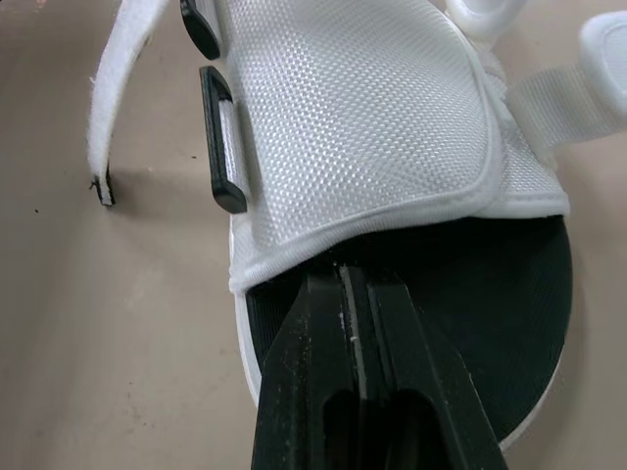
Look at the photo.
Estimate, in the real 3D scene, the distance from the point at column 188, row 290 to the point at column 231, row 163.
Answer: About 5.1 cm, straight-line.
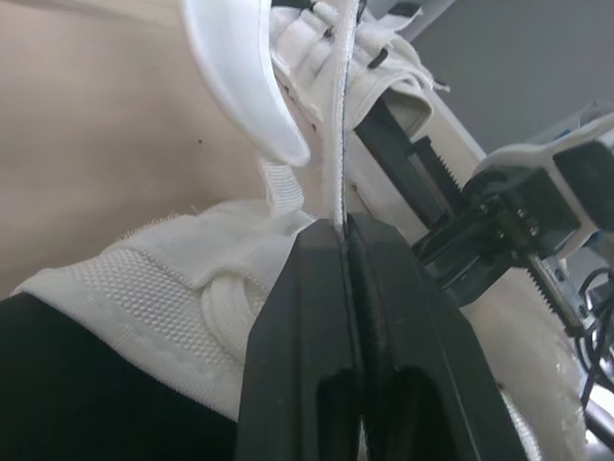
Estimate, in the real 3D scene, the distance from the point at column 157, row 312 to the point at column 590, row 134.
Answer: About 17.8 cm, straight-line.
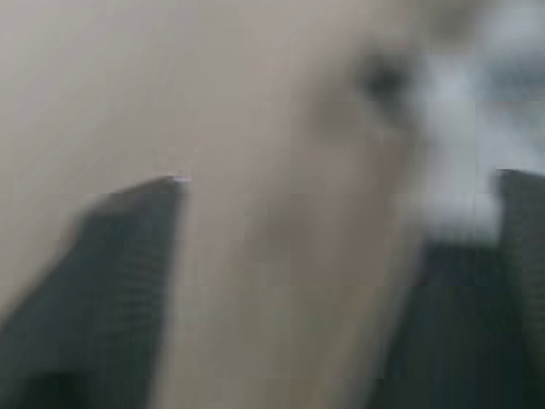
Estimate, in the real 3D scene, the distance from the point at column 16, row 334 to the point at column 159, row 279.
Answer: About 2.5 cm, straight-line.
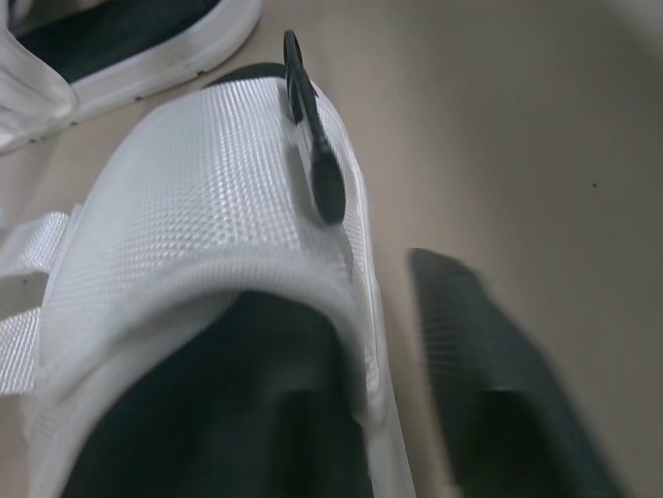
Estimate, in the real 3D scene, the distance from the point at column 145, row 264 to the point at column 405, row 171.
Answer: About 11.4 cm, straight-line.
